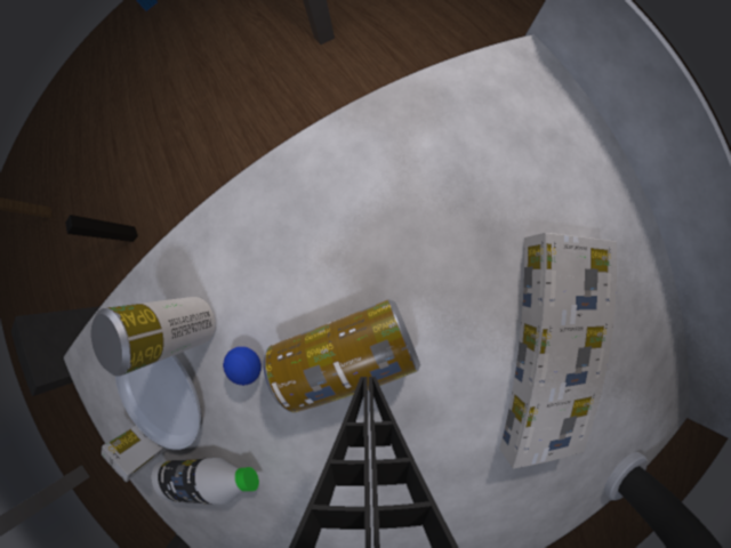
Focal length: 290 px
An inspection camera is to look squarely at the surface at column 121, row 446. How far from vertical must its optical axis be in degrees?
90
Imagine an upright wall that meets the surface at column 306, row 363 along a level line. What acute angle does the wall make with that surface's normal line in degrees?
23
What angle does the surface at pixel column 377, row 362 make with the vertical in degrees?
82
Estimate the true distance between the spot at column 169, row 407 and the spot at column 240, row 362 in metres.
0.16
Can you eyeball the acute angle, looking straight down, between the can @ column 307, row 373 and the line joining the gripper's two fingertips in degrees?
21
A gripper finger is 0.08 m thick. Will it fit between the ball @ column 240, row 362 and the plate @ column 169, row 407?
No.
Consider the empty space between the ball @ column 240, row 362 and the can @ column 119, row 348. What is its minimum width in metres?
0.03
